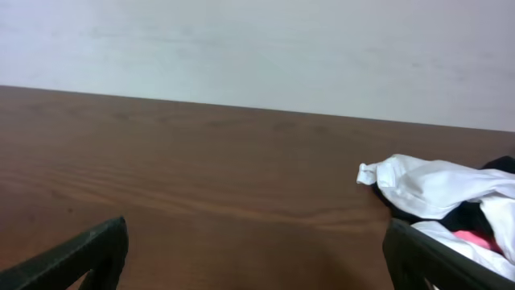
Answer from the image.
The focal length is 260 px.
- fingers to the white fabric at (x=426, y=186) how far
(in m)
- 0.284 m.
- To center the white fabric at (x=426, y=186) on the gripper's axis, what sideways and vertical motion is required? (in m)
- Right 0.197 m; down 0.097 m.
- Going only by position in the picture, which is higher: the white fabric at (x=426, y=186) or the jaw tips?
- The white fabric at (x=426, y=186).
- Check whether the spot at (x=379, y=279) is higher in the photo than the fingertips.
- No.
